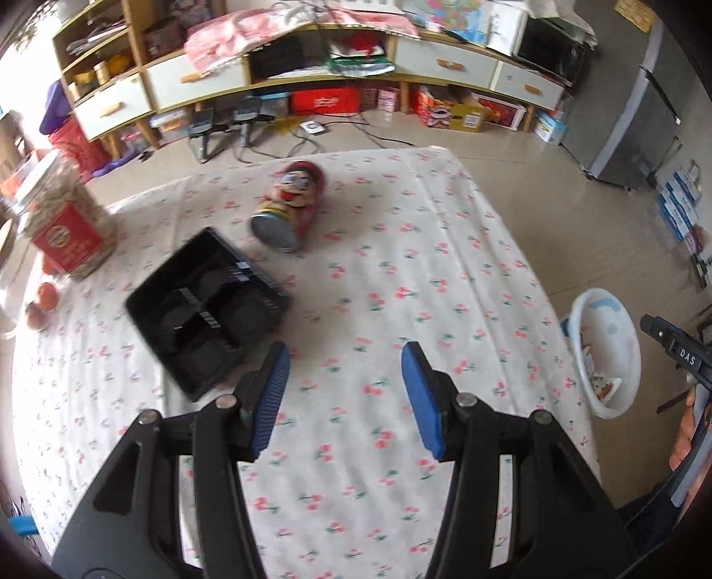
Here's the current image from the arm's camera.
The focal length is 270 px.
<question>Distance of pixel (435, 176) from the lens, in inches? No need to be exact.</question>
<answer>13in</answer>
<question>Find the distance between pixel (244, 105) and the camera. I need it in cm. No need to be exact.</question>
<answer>81cm</answer>
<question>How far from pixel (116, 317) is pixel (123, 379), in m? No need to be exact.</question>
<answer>0.07m</answer>
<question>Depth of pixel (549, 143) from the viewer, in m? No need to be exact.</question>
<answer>1.10m</answer>
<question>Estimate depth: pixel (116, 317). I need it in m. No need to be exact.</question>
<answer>0.21m</answer>
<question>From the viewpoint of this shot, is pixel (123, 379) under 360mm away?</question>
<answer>Yes</answer>
